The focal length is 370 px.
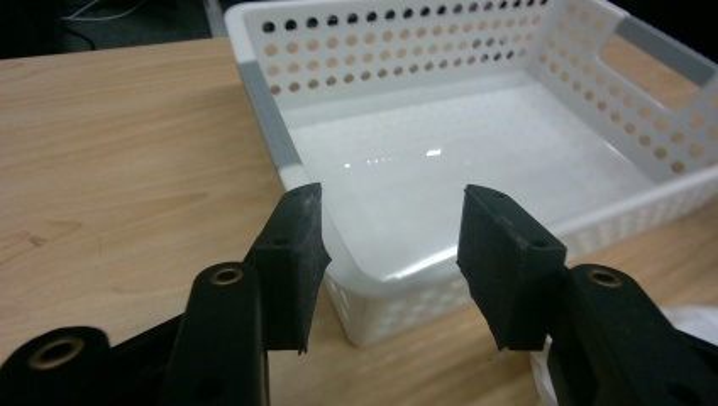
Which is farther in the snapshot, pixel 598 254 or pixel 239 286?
pixel 598 254

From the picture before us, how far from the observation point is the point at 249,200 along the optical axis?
0.236 m

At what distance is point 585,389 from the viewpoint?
64 millimetres

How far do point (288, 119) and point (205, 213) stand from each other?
0.329ft

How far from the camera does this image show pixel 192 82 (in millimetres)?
307

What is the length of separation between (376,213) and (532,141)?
0.156 m

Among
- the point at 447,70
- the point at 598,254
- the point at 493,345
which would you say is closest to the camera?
the point at 493,345

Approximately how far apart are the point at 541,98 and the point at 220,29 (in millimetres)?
1506

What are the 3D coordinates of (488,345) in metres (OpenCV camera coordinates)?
(0.068, 0.075, 0.192)

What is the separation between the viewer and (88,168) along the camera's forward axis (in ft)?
0.787

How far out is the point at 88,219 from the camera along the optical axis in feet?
0.710

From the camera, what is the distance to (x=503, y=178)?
0.893 feet

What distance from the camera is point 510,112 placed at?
322 mm

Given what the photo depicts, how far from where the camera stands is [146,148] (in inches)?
10.08

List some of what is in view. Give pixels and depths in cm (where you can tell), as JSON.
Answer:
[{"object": "white perforated plastic basket", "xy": [441, 170], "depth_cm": 27.0}, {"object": "folded white cloth", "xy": [686, 327]}]

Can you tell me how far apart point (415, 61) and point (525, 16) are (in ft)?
0.369

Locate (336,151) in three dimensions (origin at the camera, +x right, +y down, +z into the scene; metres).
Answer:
(-0.017, -0.038, 0.271)

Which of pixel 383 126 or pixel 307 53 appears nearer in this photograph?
pixel 307 53
